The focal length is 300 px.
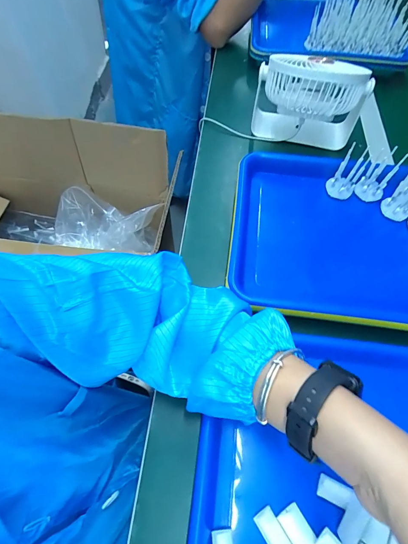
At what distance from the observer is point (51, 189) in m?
0.79

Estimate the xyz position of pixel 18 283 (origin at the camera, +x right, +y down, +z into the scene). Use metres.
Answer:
(-0.123, 0.007, 0.199)

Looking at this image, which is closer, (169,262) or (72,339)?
(72,339)

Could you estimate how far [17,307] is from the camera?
0.20m

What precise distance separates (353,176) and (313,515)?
0.40 m

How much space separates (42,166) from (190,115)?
0.48 metres

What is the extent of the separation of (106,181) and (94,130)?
0.14 meters

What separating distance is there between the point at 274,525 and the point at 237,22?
919 mm

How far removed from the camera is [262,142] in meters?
0.52

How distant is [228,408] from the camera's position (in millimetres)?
239

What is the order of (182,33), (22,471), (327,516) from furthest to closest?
(182,33) > (327,516) > (22,471)

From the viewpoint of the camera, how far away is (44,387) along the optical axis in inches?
9.20

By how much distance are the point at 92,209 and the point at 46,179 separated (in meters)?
0.17

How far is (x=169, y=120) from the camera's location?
92.2cm

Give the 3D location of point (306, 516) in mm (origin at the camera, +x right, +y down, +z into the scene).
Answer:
(93, 222, 276)

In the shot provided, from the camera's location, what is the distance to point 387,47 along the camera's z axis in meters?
0.59

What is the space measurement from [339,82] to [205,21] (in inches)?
16.19

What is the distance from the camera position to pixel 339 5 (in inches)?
24.71

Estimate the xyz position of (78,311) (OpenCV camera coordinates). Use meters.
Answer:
(-0.093, 0.029, 0.223)

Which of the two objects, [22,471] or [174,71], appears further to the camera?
[174,71]

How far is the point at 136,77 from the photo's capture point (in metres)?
0.97

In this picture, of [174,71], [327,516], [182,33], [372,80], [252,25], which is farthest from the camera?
[174,71]

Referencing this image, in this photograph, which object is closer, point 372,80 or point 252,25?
point 372,80
